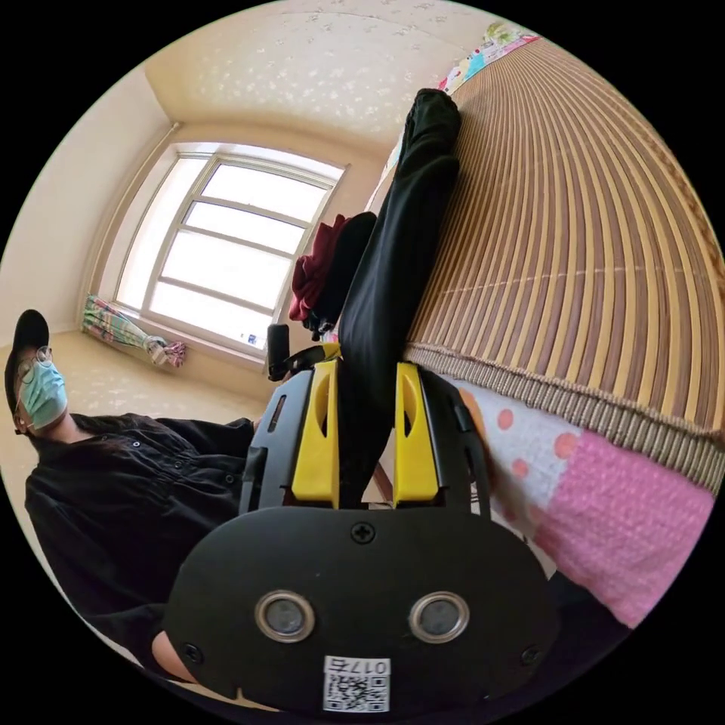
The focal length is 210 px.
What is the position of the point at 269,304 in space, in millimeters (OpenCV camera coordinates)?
(-842, -591, 1731)

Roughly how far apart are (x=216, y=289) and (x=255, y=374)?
88.3 cm

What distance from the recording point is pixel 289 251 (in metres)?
1.66

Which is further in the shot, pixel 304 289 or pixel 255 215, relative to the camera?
pixel 255 215

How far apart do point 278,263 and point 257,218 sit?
51.5cm

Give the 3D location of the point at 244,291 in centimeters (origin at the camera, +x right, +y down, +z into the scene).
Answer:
(-107.8, -71.0, 165.0)

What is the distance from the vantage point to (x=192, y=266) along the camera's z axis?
1464 mm

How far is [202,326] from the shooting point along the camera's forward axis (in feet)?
5.26

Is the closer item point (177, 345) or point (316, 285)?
point (316, 285)

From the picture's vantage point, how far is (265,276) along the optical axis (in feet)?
5.47

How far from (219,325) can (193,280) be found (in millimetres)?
534

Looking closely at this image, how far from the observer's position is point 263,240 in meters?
1.58

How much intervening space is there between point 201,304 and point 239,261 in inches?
20.93

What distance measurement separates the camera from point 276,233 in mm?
1590

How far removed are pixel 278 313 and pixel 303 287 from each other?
1.26m

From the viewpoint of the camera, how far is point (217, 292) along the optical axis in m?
1.57

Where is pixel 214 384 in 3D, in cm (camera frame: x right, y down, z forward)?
(-135.1, 12.0, 163.5)

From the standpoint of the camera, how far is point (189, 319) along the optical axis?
5.114 ft

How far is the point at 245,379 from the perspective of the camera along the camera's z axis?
1.70 meters

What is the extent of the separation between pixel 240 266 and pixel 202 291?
1.405ft
